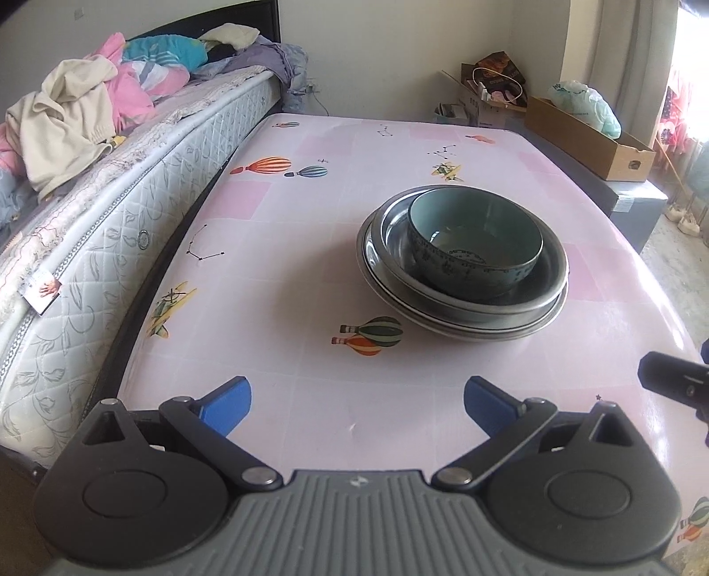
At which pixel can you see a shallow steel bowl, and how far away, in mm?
(550, 288), 225 mm
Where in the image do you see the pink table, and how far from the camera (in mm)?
(284, 275), 314 mm
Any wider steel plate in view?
Yep.
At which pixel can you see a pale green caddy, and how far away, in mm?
This photo doesn't show any pale green caddy.
